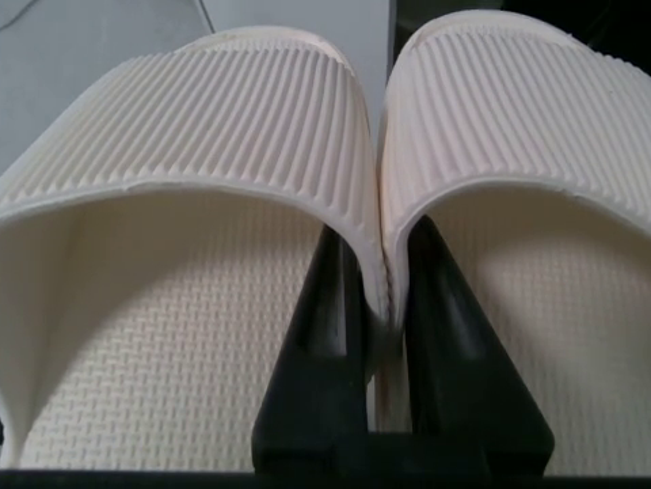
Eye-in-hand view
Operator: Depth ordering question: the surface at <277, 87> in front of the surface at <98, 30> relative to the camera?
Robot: Yes.
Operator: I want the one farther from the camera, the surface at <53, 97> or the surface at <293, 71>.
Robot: The surface at <53, 97>.
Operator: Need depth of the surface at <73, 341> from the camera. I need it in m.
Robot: About 0.124 metres.
